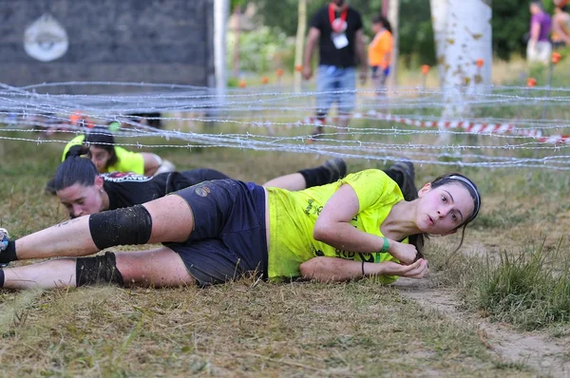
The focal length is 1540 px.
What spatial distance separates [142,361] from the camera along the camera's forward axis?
5.39 m

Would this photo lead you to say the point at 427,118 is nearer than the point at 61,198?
No

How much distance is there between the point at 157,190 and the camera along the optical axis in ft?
31.0

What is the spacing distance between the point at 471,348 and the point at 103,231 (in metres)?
1.97

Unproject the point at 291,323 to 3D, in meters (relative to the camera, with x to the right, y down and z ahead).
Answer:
(0.03, 0.55, 6.28)

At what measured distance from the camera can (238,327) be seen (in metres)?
6.13

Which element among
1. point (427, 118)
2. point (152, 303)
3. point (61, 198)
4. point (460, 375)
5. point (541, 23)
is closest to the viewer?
point (460, 375)

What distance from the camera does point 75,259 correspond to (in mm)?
7250

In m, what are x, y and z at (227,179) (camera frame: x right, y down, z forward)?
(-0.29, -0.05, 7.78)

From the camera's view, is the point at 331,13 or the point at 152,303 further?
the point at 331,13

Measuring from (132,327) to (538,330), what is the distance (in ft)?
5.53

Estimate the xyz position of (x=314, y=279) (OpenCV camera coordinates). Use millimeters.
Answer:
(148, 448, 7578)

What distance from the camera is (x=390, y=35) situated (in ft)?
81.7

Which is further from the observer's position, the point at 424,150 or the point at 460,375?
the point at 424,150

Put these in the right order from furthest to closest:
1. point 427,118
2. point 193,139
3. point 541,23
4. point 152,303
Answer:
point 541,23 → point 427,118 → point 193,139 → point 152,303

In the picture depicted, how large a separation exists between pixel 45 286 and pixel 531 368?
253cm

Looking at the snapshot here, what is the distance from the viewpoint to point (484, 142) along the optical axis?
16080 millimetres

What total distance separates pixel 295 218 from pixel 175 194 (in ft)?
2.06

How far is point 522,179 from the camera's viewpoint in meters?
13.8

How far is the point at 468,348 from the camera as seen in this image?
5.78 m

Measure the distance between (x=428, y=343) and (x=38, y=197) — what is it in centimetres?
686

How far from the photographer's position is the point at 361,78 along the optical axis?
21.6 meters

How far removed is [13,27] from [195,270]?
45.0ft
